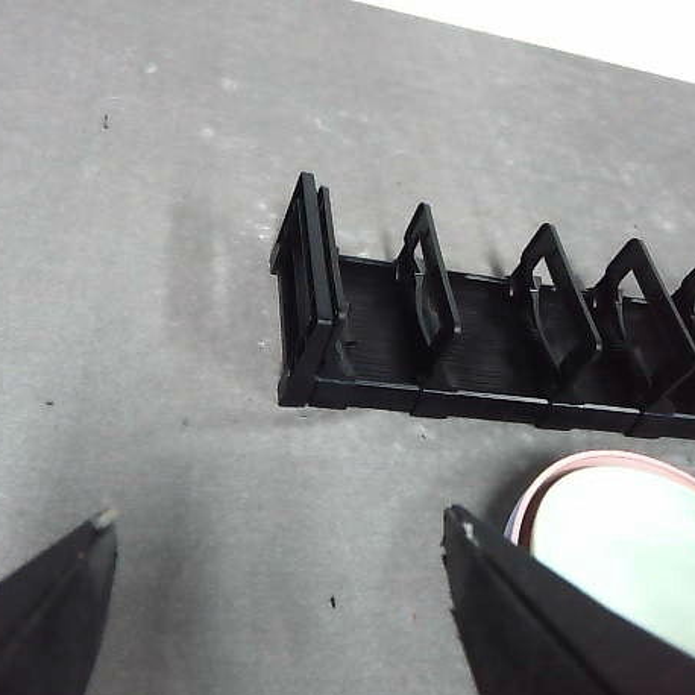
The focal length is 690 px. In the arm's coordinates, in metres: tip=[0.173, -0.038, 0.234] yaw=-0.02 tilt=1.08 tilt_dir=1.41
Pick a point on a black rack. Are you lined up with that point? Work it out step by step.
Black rack: at (513, 342)
Spot straight below the gripper: below the image
Gap right in the image ≈ 0.208 m
Gap up in the image ≈ 0.255 m
Image right, in the arm's axes = (cos(yaw), sin(yaw)) = (cos(-0.02), sin(-0.02)) = (1.000, -0.020)
Image up, in the arm's axes = (-sin(yaw), cos(yaw)) = (0.020, 1.000)
Move = gap right × image right + gap up × image up = 0.208 × (1.000, -0.020) + 0.255 × (0.020, 1.000) = (0.213, 0.251) m
New position = tip + move = (0.173, -0.038) + (0.213, 0.251) = (0.386, 0.213) m
Distance to move = √(0.213² + 0.251²) = 0.329 m
Lined up (within 0.02 m)? 0.329 ≥ 0.02, so no
